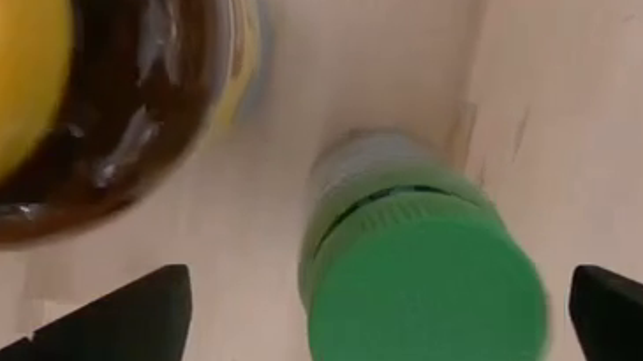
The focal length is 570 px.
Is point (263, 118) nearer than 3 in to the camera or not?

Nope.

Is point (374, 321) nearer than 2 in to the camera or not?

Nope.

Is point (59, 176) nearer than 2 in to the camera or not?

Nope.

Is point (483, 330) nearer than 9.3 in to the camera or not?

Yep.

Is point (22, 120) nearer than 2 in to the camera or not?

Nope.

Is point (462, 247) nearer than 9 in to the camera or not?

Yep.

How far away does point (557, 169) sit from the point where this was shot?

7.5 in.

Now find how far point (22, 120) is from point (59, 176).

0.7 in.

